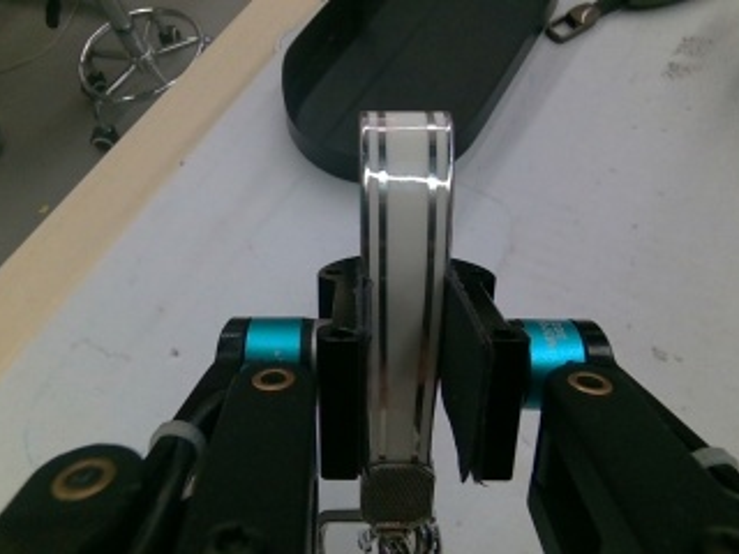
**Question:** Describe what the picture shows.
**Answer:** A black robotic gripper with blue joints holds a white and silver strap-like object above a pale tabletop, with a dark rounded tray behind it and a wheeled stool base on the floor.

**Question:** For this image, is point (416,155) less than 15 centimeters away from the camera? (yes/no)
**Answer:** Yes.

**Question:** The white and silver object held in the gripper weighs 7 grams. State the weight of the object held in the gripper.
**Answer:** 7 grams

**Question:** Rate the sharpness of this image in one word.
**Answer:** Soft

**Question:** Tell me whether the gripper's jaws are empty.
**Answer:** No, they are holding a pale strip with shiny silver lines.

